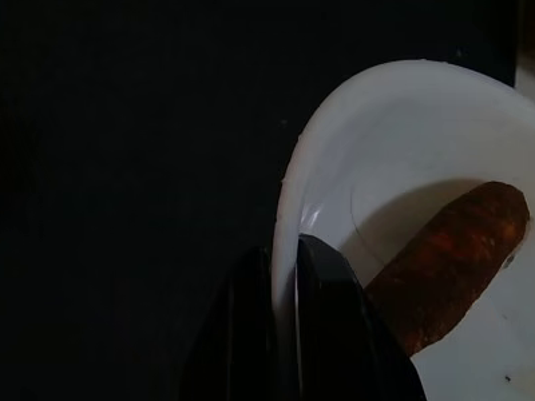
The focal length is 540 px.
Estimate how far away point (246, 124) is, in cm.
62.3
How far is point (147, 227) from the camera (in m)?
0.59
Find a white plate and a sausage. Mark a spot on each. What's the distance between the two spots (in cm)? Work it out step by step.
White plate: at (502, 384), depth ~ 15.6 cm
Sausage: at (450, 265), depth ~ 13.8 cm
Offset in the image plane ~ 4.5 cm
Depth offset = 15.6 - 13.8 = 1.8 cm
Total distance = sqrt(offset in the image plane**2 + depth offset**2) = sqrt(4.5**2 + 1.8**2) = 4.8 cm
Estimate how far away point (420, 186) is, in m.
0.16
